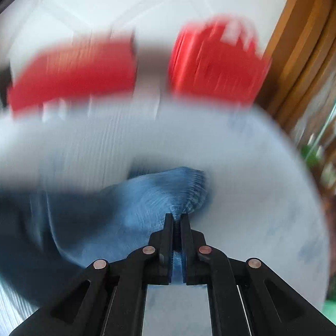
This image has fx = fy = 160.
Q: Point (209,147) — depth (mm)? A rough figure will do.
A: 371
Q: At what distance from the camera does point (270,223) appear (mm)? A rough figure will do.
A: 276
Q: How far apart, point to point, are point (288,165) and point (102,249) (mm)? A rough figure will do.
A: 533
Q: What depth would a depth sensor at the camera report for point (266,176) (mm)? A rough figure will do.
A: 352
Q: Is it point (239,195) or point (102,249) that's closer to the camera?
A: point (102,249)
